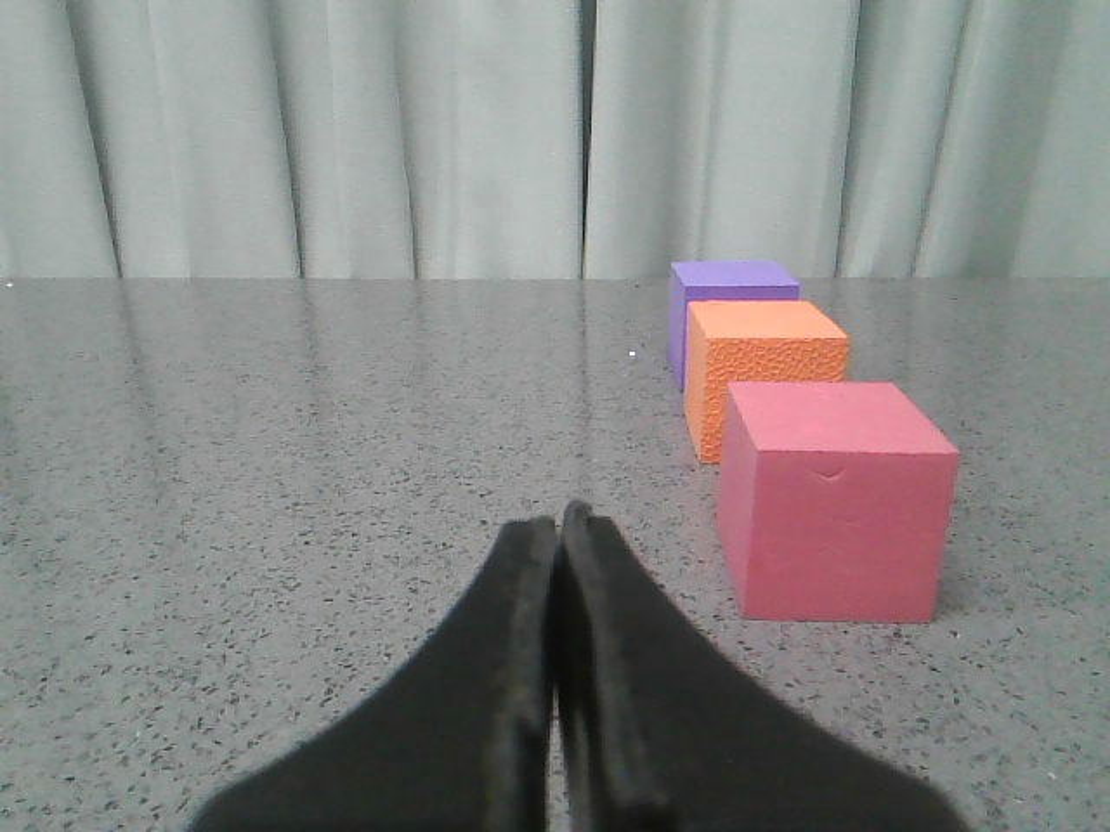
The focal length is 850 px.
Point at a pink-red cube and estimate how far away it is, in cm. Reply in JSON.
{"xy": [838, 472], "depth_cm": 25.4}
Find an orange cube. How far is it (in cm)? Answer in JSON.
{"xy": [737, 338], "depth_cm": 36.1}
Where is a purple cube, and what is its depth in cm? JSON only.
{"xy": [699, 278], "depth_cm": 46.6}
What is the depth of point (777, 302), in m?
0.42
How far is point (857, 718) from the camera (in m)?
0.23
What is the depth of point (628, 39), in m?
0.66
